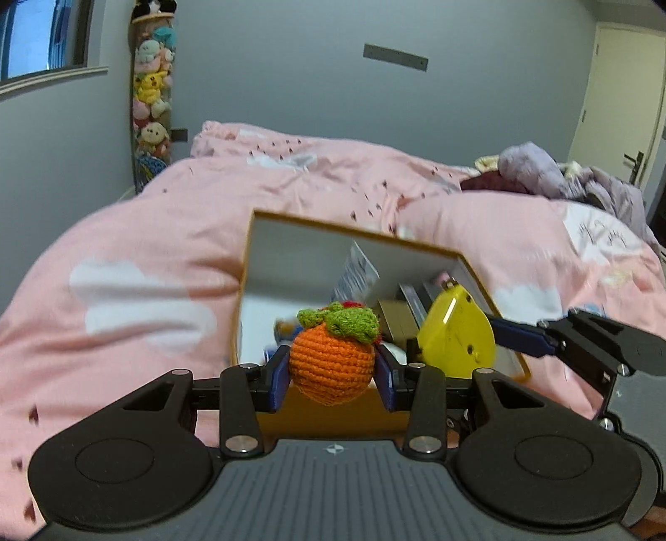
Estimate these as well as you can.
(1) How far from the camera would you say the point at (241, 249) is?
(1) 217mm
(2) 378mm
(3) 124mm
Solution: 2
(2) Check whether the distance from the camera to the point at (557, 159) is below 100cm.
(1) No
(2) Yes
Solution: 1
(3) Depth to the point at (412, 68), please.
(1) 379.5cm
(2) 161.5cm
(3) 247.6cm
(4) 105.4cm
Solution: 2
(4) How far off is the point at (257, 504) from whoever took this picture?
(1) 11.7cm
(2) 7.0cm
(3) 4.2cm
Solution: 3
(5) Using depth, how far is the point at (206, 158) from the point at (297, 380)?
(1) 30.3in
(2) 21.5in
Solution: 1
